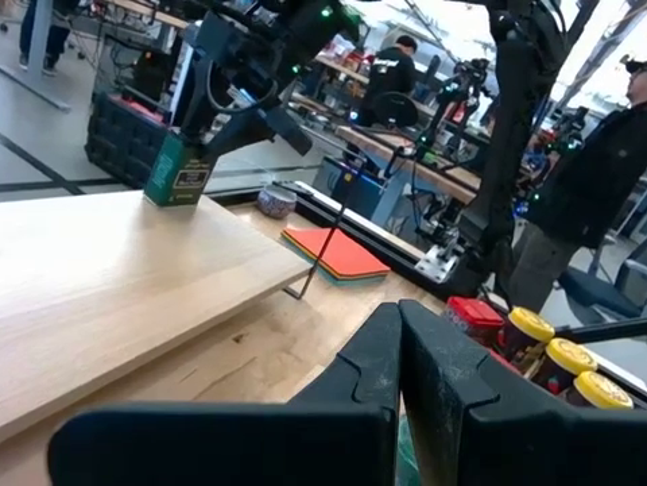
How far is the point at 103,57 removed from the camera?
133.45 inches

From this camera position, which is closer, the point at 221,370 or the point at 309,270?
the point at 221,370

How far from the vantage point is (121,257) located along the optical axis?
37.6cm

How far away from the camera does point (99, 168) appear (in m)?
2.631

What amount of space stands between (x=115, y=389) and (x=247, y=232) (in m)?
0.242

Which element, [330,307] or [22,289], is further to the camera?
[330,307]

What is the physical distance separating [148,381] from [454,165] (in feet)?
7.865

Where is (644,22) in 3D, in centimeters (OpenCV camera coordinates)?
(256.0, -175.7, 328.7)

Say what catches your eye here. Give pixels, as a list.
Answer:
- person (607, 149)

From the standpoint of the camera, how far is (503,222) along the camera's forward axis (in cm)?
62.8

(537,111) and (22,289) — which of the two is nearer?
(22,289)

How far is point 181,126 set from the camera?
0.471 m

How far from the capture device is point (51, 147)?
2603 millimetres

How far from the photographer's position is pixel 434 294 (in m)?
0.708

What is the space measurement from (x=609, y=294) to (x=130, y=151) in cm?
278.5

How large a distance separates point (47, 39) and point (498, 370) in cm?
428.9

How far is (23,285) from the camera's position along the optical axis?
302 millimetres

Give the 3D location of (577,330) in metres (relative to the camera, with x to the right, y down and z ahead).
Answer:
(0.379, 0.130, 0.622)
